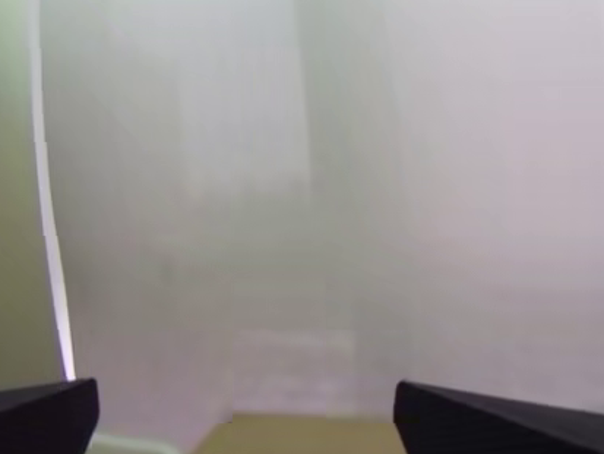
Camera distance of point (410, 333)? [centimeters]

roughly 68.5 cm

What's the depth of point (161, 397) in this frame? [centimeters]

roughly 78.7 cm

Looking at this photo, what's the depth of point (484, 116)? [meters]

roughly 0.638 m

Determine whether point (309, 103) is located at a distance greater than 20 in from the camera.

yes

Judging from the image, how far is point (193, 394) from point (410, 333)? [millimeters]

roughly 360 mm

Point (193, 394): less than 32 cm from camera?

no

